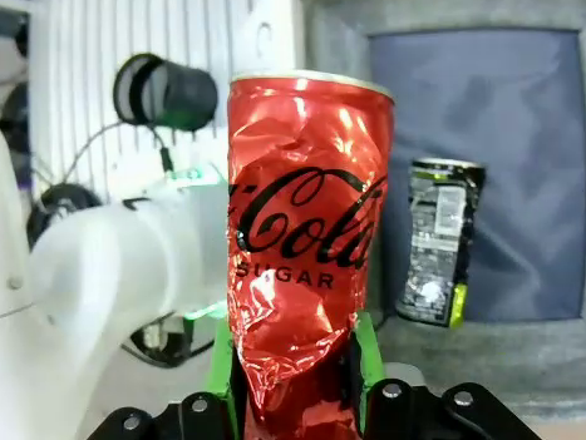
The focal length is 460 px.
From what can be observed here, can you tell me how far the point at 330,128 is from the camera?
0.117 m

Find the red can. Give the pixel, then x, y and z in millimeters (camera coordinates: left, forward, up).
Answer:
(301, 271), at (-2, 125, -14)

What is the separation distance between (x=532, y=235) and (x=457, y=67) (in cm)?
12.4

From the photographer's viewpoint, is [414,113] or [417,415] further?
[414,113]

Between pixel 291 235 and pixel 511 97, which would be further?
pixel 511 97

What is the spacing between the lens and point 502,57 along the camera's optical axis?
0.268m

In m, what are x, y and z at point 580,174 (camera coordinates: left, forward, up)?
(-0.187, 0.256, 0.031)

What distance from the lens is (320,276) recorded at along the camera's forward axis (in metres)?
0.125

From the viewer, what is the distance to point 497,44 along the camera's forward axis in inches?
10.55

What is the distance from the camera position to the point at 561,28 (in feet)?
0.792

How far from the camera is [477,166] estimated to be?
0.289 m

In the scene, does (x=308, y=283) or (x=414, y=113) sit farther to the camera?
(x=414, y=113)

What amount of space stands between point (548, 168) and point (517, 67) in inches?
2.72

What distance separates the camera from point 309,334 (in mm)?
124

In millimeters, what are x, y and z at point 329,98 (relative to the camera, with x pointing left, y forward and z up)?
(-10, 117, 32)

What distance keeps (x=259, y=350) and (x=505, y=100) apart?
0.242 meters

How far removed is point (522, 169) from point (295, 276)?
8.71 inches

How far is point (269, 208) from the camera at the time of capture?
123 mm
